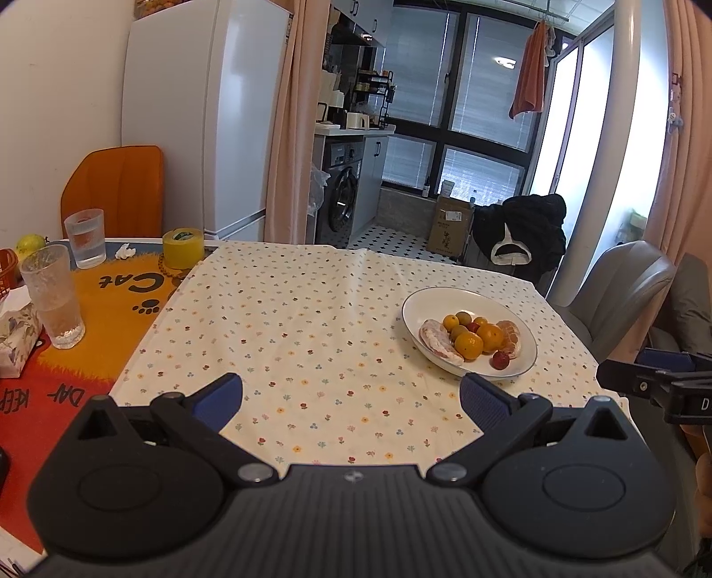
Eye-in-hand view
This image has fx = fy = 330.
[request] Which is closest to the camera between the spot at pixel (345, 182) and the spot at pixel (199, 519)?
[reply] The spot at pixel (199, 519).
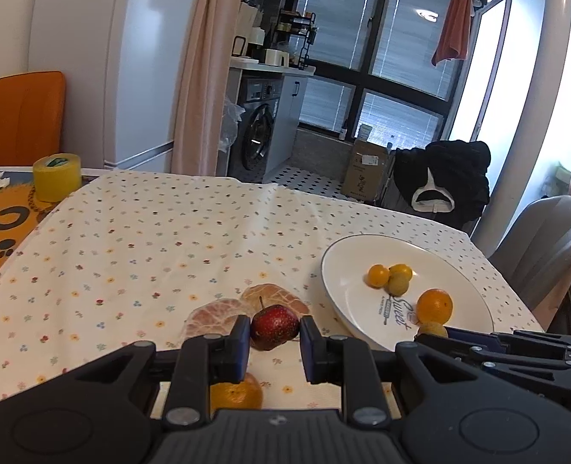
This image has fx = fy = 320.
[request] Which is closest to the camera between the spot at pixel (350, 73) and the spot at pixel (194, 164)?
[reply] The spot at pixel (194, 164).
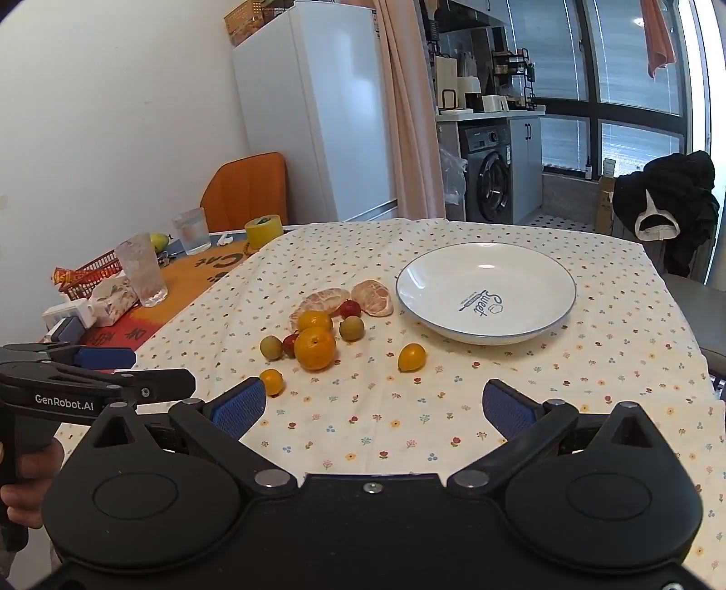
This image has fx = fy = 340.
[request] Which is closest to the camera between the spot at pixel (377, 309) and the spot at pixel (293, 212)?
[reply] The spot at pixel (377, 309).
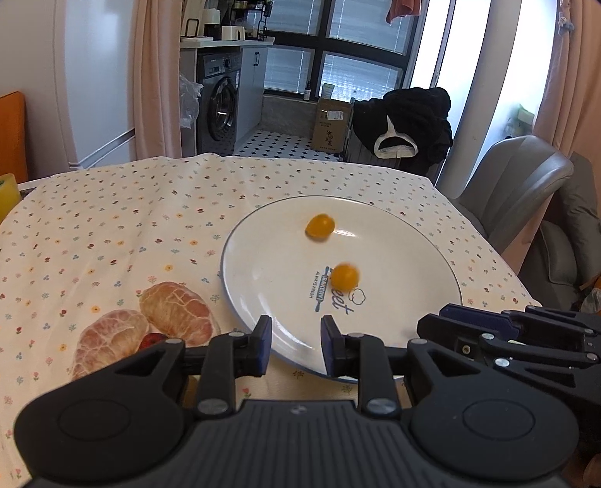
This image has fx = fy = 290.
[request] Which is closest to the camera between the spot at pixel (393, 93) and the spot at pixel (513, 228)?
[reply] The spot at pixel (513, 228).
